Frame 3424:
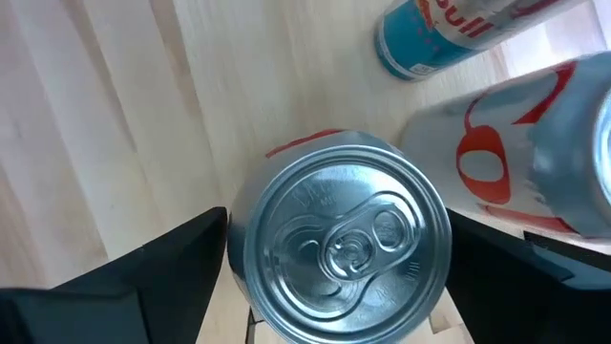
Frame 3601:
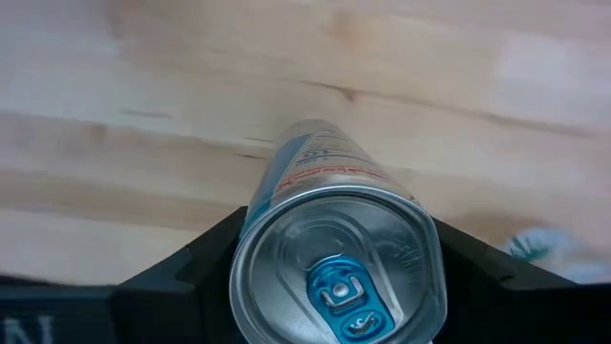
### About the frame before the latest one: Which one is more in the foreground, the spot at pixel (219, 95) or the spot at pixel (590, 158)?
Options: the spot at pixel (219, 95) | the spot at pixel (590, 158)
the spot at pixel (590, 158)

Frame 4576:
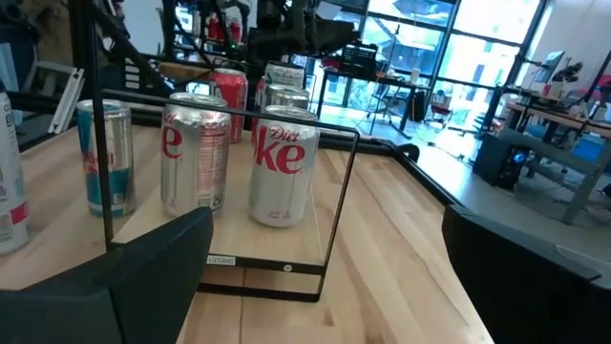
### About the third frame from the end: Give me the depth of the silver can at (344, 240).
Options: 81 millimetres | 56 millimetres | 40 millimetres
81 millimetres

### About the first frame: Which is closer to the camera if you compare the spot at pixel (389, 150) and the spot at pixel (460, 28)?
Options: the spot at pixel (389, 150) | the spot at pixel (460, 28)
the spot at pixel (389, 150)

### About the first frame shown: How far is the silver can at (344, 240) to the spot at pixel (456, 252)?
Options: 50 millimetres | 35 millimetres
35 millimetres

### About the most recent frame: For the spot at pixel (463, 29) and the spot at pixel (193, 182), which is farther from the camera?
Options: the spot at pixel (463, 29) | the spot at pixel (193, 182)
the spot at pixel (463, 29)

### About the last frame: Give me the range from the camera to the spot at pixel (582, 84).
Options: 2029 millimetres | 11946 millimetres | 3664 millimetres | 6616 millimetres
3664 millimetres

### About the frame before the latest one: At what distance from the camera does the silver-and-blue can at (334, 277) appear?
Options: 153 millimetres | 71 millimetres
71 millimetres

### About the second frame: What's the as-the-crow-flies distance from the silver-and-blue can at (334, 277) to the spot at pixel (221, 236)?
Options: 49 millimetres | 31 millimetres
31 millimetres

